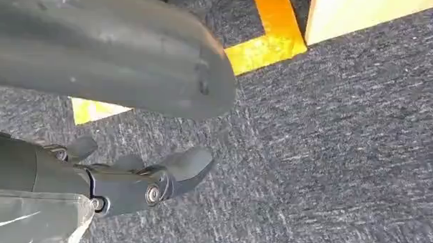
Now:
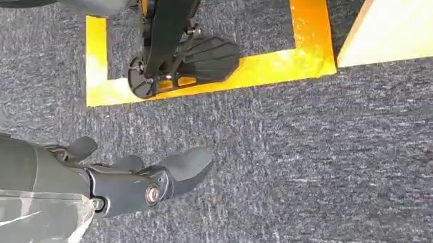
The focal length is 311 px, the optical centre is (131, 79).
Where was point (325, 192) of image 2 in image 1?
[319, 165]
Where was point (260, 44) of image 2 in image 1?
[232, 36]
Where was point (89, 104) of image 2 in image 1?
[77, 122]
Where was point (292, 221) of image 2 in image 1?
[294, 199]
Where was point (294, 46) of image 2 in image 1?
[264, 32]
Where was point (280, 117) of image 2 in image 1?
[264, 101]
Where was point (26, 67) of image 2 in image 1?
[10, 96]
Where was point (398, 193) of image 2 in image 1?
[385, 152]
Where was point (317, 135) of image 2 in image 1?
[301, 111]
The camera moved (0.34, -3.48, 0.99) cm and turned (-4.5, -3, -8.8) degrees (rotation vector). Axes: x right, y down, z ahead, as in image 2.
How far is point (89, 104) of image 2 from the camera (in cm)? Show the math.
Match in image 1: (77, 122)
Lens distortion: small
With the camera's turn undone = (77, 122) rotated by (4.5, 3, 8.8) degrees = (90, 90)
Shift in y = 90 - 104 = -14 px
Pixels from centre = 90 - 79 = 11 px
Depth = (focal length × move down - pixels from centre × move ahead) / shift = (311 × (-3.48) - 11 × 0.99) / (-14) = (-1082.28 - 10.89) / (-14) = -1093.17 / (-14) = 78.1 cm
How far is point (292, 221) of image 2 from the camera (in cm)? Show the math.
Match in image 1: (294, 199)
Lens distortion: small
With the camera's turn undone = (294, 199) rotated by (4.5, 3, 8.8) degrees = (291, 199)
Shift in y = 199 - 221 = -22 px
Pixels from centre = 199 - 79 = 120 px
Depth = (focal length × move down - pixels from centre × move ahead) / shift = (311 × (-3.48) - 120 × 0.99) / (-22) = (-1082.28 - 118.8) / (-22) = -1201.08 / (-22) = 54.6 cm
